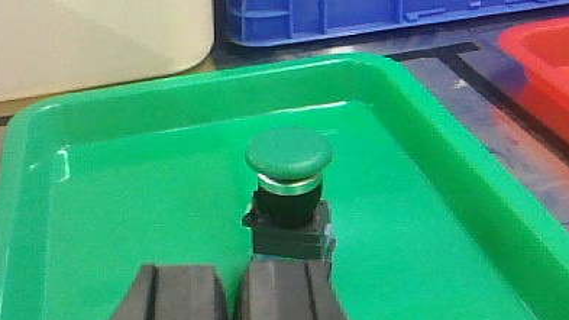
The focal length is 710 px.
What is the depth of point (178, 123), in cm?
48.2
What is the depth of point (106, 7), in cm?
51.2
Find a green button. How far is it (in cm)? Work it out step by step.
Location: (280, 154)
Edge pixels: (246, 154), (332, 154)
Apparent size = 332 - 246 = 86 px
Physical size: about 3.6 cm
Distance from the camera = focal length * physical size / apparent size = 710 * 3.6 / 86 = 29.7 cm
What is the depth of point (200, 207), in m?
0.405
